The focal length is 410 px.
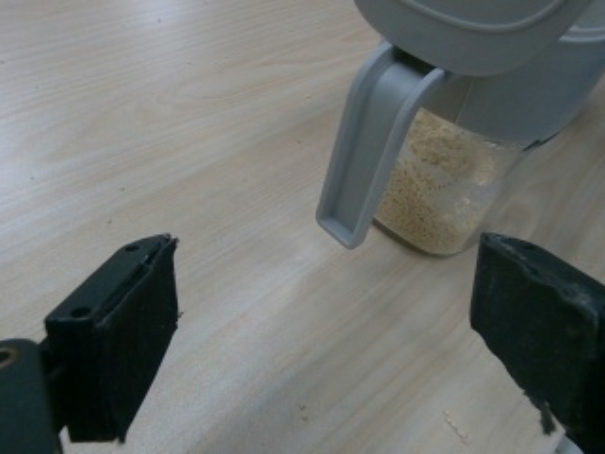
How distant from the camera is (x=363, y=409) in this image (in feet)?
0.475

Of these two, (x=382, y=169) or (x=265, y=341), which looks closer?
(x=382, y=169)

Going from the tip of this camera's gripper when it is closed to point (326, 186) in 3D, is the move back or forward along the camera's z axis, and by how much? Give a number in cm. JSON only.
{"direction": "forward", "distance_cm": 4.4}

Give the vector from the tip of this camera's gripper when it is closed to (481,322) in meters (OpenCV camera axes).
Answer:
(0.034, 0.015, -0.018)

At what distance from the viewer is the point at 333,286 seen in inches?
6.99

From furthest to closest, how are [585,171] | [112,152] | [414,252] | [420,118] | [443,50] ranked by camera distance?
[585,171] > [112,152] > [414,252] > [420,118] > [443,50]

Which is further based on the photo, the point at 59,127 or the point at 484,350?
the point at 59,127

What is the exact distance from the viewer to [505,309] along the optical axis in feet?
0.285

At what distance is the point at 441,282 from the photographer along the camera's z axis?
186 mm

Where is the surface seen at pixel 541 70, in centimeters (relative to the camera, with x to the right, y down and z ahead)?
(7.1, -4.7, 12.3)

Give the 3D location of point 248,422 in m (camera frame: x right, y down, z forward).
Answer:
(-0.018, 0.066, 0.137)

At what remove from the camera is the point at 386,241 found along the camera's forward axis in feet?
0.651

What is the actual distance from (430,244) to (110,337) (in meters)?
0.151

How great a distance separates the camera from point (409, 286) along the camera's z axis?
182mm

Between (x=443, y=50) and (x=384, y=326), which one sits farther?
(x=384, y=326)

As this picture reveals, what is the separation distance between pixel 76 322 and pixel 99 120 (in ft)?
0.675

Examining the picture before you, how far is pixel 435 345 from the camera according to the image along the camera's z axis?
16.5 centimetres

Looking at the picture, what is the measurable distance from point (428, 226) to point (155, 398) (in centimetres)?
12.8

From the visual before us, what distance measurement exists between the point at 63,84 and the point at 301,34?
18.7 cm

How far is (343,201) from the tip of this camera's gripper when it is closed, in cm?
4.8

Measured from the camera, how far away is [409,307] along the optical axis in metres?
0.175

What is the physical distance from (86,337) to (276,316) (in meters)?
0.106

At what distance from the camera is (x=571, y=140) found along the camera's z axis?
0.906 ft

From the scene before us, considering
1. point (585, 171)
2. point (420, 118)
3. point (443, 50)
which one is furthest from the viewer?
point (585, 171)

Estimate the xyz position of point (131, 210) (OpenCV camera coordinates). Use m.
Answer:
(-0.081, -0.008, 0.193)

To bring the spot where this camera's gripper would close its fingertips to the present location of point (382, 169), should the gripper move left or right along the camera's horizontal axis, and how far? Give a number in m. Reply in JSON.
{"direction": "right", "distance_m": 0.020}
